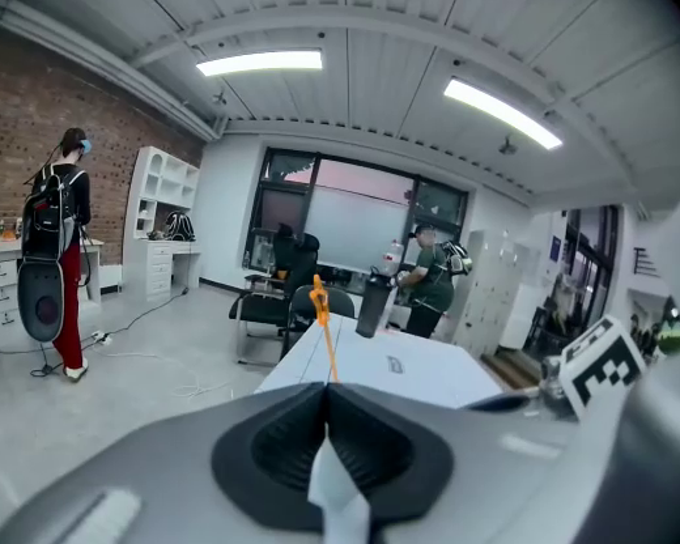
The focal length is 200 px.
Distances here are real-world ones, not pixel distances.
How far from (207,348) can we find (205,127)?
9.997ft

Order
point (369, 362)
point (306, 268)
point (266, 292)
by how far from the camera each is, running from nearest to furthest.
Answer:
point (369, 362) → point (266, 292) → point (306, 268)

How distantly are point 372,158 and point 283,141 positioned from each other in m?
1.432

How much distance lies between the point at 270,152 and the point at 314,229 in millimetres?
1597

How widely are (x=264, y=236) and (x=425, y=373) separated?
329.3 centimetres

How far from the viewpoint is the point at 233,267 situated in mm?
2915

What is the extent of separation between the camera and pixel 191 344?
53.91 inches

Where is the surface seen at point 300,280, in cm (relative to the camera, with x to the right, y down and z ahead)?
(-33.3, 7.0, 162.3)

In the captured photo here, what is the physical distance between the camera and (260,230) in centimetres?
319.0

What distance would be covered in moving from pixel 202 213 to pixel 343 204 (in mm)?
2365

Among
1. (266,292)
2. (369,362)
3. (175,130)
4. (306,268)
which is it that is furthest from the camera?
(175,130)

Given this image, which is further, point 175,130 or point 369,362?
point 175,130

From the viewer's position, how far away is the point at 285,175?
3091 millimetres

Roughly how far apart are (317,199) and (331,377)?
10.220ft

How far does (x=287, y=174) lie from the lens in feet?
10.142

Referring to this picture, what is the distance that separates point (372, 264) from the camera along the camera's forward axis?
3.236 m

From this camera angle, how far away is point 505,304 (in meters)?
2.470

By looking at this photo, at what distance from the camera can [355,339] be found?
0.592 metres

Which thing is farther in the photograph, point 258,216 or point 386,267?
point 258,216

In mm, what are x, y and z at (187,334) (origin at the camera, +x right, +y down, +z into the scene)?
(-1424, 573, 1484)

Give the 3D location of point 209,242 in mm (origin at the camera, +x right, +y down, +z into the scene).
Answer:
(-2133, -515, 2847)

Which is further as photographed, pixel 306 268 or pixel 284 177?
pixel 284 177

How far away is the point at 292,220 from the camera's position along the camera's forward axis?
124.82 inches
